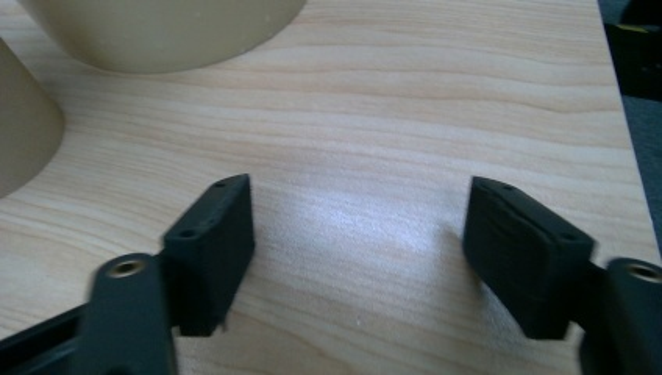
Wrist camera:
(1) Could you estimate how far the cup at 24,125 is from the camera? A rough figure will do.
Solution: 11 cm
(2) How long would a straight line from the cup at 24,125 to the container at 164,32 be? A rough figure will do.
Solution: 6 cm
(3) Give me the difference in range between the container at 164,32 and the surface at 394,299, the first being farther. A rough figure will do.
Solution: 3 cm
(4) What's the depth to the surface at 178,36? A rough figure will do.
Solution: 13 cm
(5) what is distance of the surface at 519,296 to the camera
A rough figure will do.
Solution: 7 cm
